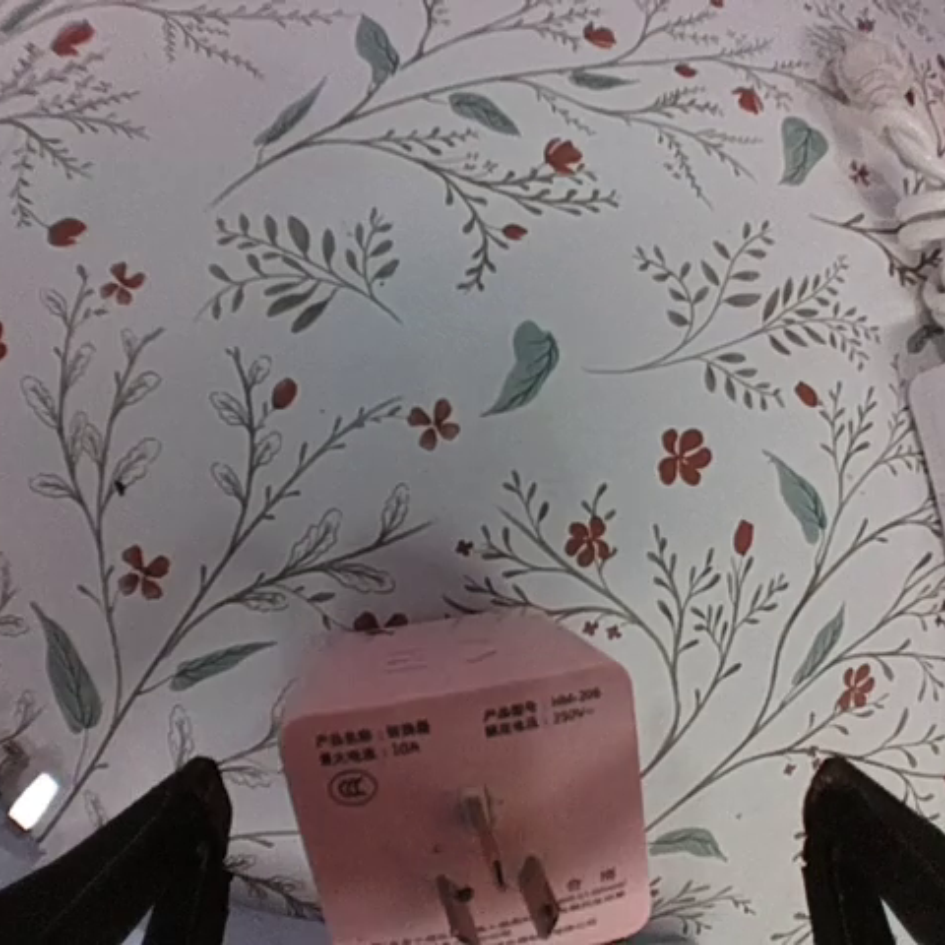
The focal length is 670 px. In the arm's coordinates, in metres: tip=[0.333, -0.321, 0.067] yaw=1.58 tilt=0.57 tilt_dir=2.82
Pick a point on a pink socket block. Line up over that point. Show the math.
Pink socket block: at (493, 707)
Where the gripper would land: (505, 787)
Error right in the image ≈ -0.003 m
Error up in the image ≈ 0.014 m
Image right, in the arm's axes = (cos(yaw), sin(yaw)) = (cos(1.58), sin(1.58)) = (-0.009, 1.000)
Image up, in the arm's axes = (-sin(yaw), cos(yaw)) = (-1.000, -0.009)
Move = error right × image right + error up × image up = -0.003 × (-0.009, 1.000) + 0.014 × (-1.000, -0.009) = (-0.014, -0.003) m
Target = tip + move = (0.333, -0.321) + (-0.014, -0.003) = (0.319, -0.324) m
Distance to move = √((-0.014)² + (-0.003)²) = 0.014 m
Lined up before the move (within 0.02 m)? 0.014 < 0.02, so yes
